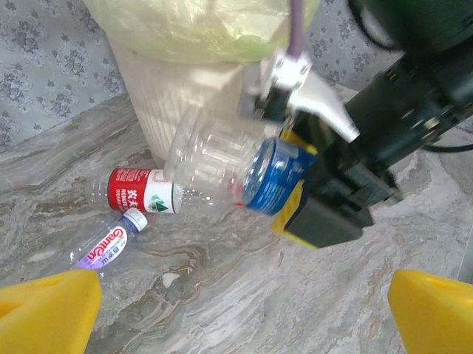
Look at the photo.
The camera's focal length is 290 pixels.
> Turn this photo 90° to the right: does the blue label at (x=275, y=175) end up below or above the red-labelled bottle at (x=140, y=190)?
Below.
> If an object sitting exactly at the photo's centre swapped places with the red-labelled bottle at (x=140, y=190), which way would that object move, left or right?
Left.
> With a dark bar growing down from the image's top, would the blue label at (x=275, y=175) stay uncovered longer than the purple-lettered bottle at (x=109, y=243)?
No.
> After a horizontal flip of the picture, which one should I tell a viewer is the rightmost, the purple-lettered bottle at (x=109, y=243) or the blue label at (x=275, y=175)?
The purple-lettered bottle.
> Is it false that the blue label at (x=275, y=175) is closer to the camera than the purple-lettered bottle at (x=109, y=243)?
No.
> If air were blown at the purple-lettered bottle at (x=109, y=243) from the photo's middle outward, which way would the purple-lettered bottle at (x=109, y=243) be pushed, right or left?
Left.
